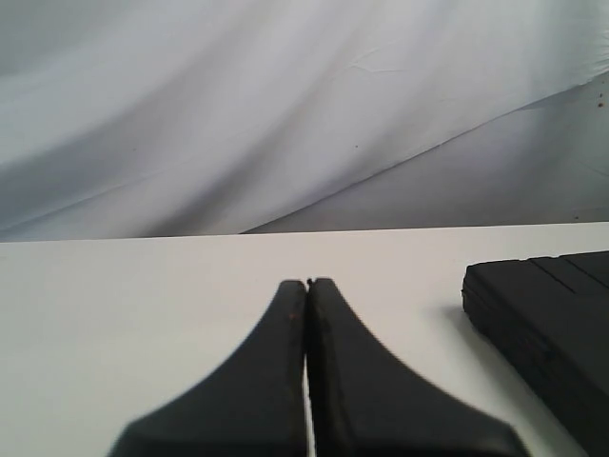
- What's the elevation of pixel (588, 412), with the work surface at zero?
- 1.9 inches.
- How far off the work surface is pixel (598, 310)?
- 2.2 inches.
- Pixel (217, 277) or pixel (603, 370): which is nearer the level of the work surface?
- Pixel (217, 277).
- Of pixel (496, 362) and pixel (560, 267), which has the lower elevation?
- Pixel (496, 362).
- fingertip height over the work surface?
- 8.8 inches.
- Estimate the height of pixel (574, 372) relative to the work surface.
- 2.2 inches.
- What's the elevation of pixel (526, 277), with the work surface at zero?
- 2.2 inches.
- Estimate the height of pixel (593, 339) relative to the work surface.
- 2.2 inches.
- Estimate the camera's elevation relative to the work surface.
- 11.7 inches.
